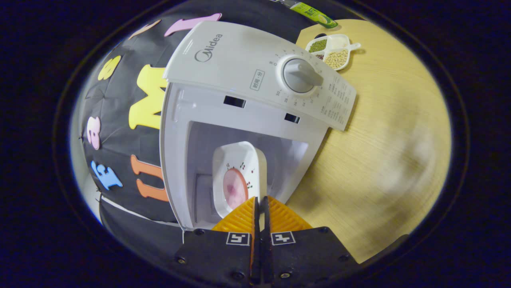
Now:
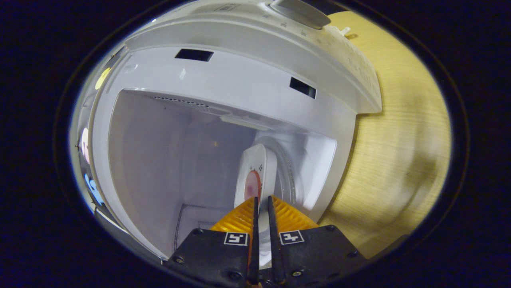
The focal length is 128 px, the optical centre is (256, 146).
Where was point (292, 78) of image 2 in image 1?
[286, 113]
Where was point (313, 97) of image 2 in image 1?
[297, 122]
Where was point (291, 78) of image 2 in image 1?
[286, 113]
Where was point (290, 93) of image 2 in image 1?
[283, 123]
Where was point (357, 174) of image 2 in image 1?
[322, 163]
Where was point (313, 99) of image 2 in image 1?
[297, 123]
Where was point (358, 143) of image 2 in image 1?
[327, 144]
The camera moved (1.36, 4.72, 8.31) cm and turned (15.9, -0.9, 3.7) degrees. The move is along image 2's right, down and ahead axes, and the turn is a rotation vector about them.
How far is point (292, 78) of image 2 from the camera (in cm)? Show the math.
In image 1: (286, 113)
Lens distortion: too large to triangulate
Depth ≈ 7.0 cm
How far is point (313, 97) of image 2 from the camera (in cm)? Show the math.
In image 1: (297, 122)
Lens distortion: too large to triangulate
Depth ≈ 8.0 cm
